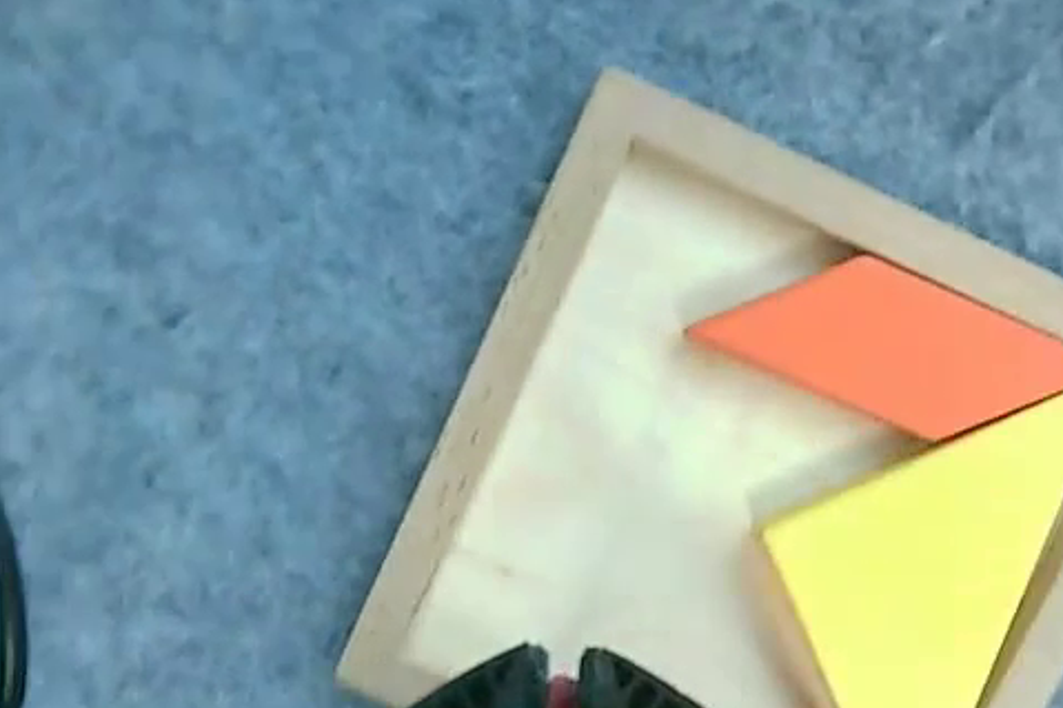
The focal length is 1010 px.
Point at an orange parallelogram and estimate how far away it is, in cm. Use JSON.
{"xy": [897, 345], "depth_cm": 18.7}
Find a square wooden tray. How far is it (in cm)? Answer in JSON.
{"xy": [482, 411], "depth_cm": 18.9}
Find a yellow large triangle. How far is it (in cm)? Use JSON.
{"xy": [942, 569], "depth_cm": 19.1}
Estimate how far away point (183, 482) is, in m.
0.190
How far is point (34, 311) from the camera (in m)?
0.186
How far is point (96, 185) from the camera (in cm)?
18.4
